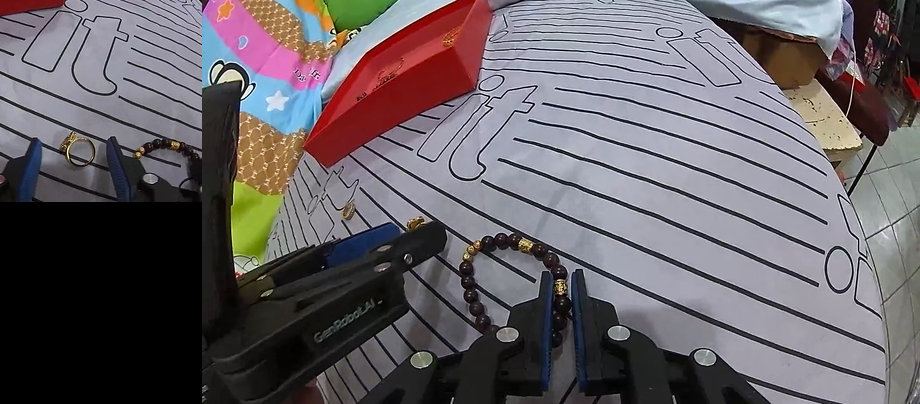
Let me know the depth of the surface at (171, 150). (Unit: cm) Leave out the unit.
14.6
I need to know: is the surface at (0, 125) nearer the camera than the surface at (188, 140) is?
yes
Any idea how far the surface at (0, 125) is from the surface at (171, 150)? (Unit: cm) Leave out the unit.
13.0
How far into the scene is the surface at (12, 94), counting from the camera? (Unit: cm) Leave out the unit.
13.4
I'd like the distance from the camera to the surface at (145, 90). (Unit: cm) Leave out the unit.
16.4
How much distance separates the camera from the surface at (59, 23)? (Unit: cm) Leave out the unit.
17.4
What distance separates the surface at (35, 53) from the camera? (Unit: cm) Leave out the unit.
15.3
